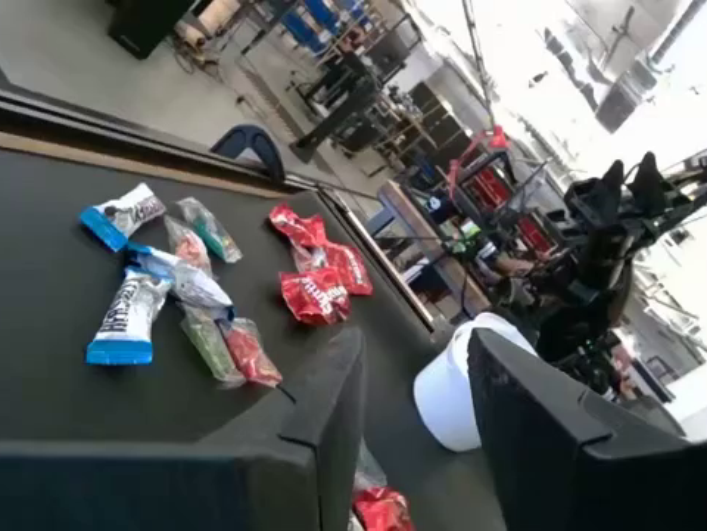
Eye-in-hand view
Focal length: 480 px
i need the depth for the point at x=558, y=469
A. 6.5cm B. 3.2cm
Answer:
A
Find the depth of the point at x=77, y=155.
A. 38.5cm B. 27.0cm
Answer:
A
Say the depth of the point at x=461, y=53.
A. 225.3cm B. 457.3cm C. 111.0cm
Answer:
B
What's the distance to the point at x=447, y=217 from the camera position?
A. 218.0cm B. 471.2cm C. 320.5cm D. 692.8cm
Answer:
A
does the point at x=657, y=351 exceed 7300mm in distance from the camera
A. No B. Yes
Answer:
A
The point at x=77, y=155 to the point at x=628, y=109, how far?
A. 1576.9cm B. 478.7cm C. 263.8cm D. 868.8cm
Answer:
B
